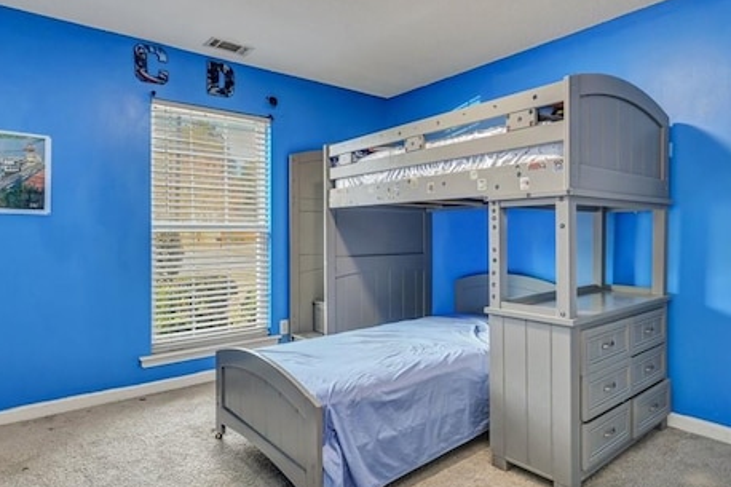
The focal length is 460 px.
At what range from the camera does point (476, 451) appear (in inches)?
101

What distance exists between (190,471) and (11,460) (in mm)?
1013

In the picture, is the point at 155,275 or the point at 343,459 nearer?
the point at 343,459

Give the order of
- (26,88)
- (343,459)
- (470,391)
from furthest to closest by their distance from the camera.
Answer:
(26,88) > (470,391) > (343,459)

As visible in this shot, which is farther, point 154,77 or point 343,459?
point 154,77

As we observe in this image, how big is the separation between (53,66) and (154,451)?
2556 millimetres

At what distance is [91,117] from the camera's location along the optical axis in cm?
338

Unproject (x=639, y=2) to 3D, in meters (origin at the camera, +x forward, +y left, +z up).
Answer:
(2.75, -1.71, 1.50)

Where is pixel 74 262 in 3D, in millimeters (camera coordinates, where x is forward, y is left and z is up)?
(3348, 1980, -129)

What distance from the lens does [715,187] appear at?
101 inches

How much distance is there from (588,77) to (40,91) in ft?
11.0

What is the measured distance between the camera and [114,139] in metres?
3.47

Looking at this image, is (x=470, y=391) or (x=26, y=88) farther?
(x=26, y=88)

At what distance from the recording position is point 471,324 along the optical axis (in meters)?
3.23

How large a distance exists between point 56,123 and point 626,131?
11.7 ft

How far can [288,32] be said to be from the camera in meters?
3.34

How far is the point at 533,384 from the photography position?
222cm

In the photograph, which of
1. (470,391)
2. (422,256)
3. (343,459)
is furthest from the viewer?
(422,256)

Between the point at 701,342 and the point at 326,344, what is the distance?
2234mm

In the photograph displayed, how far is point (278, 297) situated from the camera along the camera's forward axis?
4222mm

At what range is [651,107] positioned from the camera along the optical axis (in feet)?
8.29

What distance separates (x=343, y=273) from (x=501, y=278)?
1.67 m

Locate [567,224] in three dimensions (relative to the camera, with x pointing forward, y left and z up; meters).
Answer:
(2.03, -0.92, 0.09)
